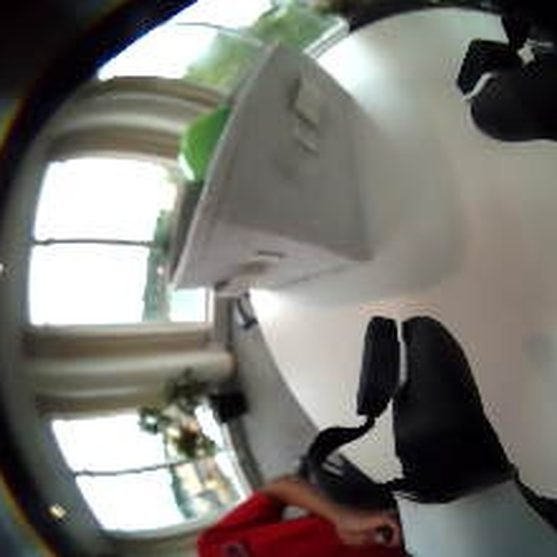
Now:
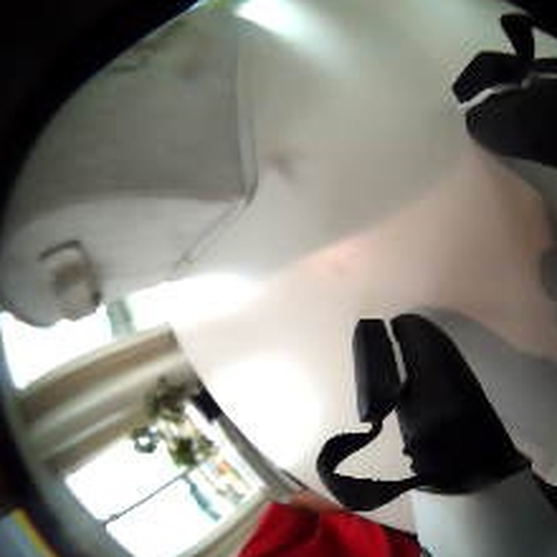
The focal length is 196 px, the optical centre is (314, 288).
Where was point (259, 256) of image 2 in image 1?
[350, 283]
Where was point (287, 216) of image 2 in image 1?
[367, 270]
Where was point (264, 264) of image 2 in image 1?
[352, 287]
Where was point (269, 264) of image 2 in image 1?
[355, 287]
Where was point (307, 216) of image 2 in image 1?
[375, 272]
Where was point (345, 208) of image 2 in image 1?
[389, 272]
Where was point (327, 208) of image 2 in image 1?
[383, 271]
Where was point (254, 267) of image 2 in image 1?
[347, 287]
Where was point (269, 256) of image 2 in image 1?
[356, 284]
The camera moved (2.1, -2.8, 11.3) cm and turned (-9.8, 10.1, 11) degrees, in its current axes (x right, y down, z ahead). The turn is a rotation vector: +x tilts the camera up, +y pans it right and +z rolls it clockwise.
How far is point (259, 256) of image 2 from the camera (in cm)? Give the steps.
Match in image 1: (350, 283)
Lens distortion: small
With the camera's turn undone = (350, 283) rotated by (9.8, -10.1, -11) degrees = (311, 246)
Disparity in x = 311 - 259 = 52 px
Pixels from centre = 311 - 314 = -3 px
Depth = (focal length * move right - pixels from centre * move ahead) / disparity = (196 * 2.1 - (-3) * 11.3) / 52 = (411.6 - (-33.9)) / 52 = 445.5 / 52 = 8.6 cm
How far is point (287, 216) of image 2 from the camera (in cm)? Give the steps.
Match in image 1: (367, 270)
Lens distortion: small
With the camera's turn undone = (367, 270) rotated by (9.8, -10.1, -11) degrees = (325, 230)
Disparity in x = 325 - 287 = 38 px
Pixels from centre = 325 - 314 = 11 px
Depth = (focal length * move right - pixels from centre * move ahead) / disparity = (196 * 2.1 - 11 * 11.3) / 38 = (411.6 - 124.3) / 38 = 287.3 / 38 = 7.6 cm
